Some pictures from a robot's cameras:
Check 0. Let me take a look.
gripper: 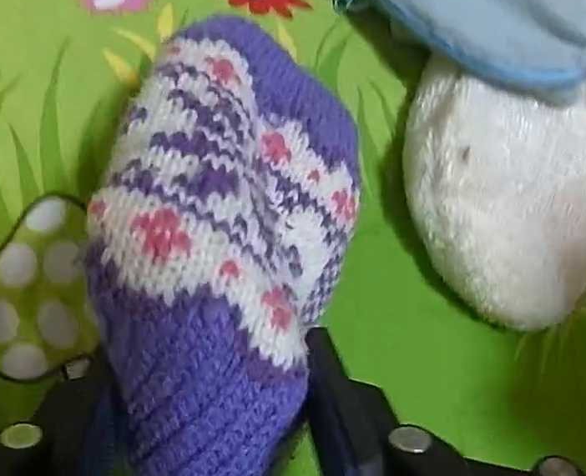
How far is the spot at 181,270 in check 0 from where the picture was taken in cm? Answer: about 8.5 cm
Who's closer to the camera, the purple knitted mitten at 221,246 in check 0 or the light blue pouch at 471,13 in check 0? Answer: the purple knitted mitten
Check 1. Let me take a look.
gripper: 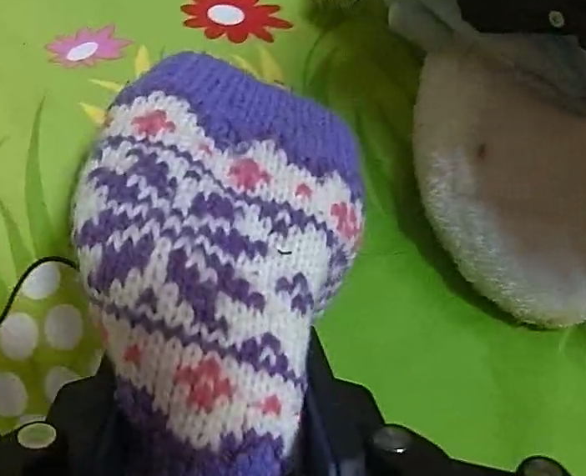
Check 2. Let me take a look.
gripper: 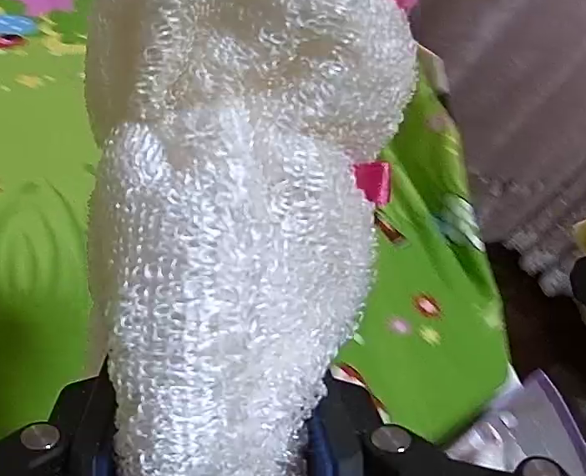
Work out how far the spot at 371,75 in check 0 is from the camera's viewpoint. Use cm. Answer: about 19.6 cm
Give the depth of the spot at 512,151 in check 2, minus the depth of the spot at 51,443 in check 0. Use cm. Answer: 103.4 cm
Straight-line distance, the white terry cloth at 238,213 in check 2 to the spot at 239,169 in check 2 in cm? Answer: about 0.8 cm
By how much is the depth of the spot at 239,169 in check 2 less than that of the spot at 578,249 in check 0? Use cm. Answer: 9.5 cm
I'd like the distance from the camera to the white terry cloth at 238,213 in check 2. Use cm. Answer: about 8.8 cm
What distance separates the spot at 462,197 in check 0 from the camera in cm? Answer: about 16.7 cm
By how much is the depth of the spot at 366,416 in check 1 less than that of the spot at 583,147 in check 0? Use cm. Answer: 9.9 cm
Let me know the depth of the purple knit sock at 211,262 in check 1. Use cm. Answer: about 9.3 cm
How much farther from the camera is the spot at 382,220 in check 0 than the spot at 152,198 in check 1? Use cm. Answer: 8.1 cm
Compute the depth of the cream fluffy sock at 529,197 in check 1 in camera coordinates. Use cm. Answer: about 15.9 cm
